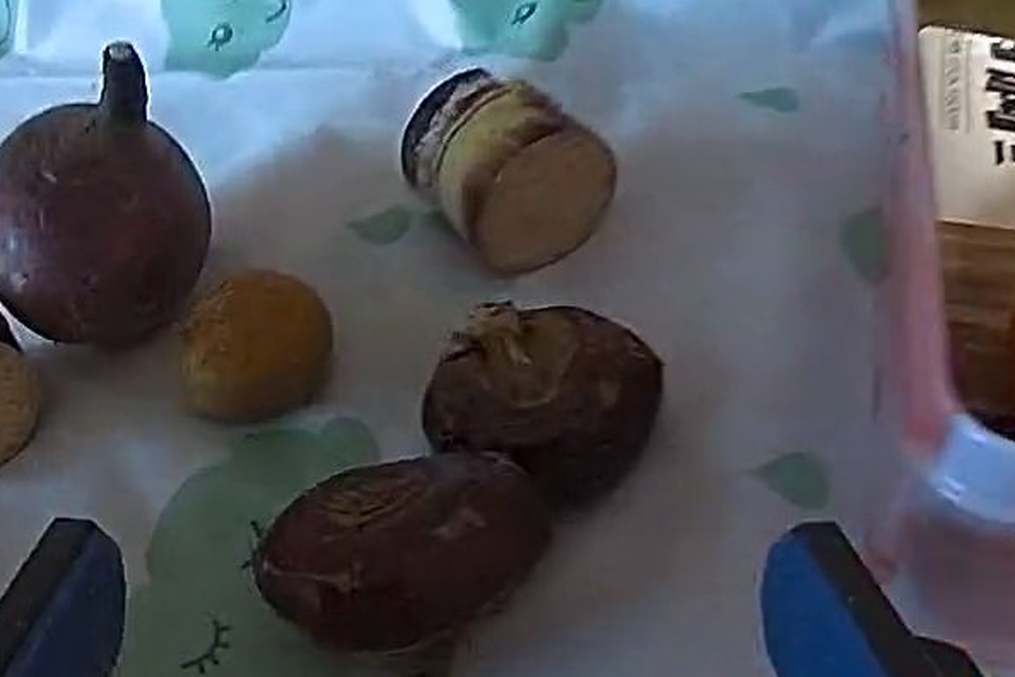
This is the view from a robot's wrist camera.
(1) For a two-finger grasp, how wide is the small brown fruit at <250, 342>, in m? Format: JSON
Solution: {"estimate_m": 0.028}
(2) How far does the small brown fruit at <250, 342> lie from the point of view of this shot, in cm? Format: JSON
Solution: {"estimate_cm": 18.5}
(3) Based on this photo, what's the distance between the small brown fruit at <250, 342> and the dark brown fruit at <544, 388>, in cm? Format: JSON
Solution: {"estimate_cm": 5.5}
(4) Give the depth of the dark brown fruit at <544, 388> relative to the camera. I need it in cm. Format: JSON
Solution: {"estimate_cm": 16.3}
